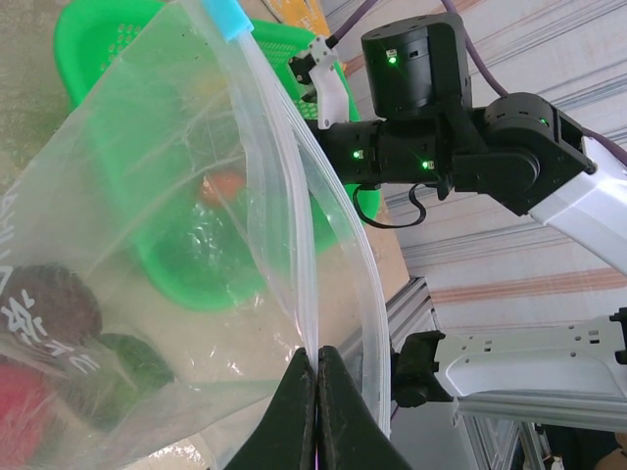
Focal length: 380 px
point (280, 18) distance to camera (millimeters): 614
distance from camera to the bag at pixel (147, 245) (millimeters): 284
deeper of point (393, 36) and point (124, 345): point (124, 345)
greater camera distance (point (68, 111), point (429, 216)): point (429, 216)
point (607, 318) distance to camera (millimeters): 403
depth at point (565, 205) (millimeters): 272
